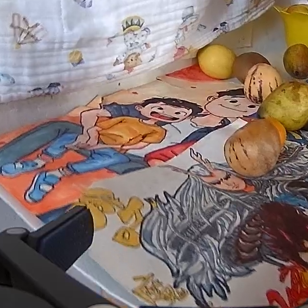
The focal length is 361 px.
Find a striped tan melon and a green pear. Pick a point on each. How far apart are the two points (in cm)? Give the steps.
Striped tan melon: at (254, 147), depth ~ 27.6 cm
Green pear: at (290, 106), depth ~ 36.0 cm
Gap in the image plane ~ 6.0 cm
Depth gap = 36.0 - 27.6 = 8.4 cm
Total distance = sqrt(gap in the image plane**2 + depth gap**2) = sqrt(6.0**2 + 8.4**2) = 10.3 cm
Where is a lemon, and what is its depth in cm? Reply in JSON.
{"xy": [216, 60], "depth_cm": 53.3}
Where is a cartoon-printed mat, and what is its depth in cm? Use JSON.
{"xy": [157, 208], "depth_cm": 23.7}
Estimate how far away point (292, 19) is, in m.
0.620
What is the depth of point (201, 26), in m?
0.519
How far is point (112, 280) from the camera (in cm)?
16.7
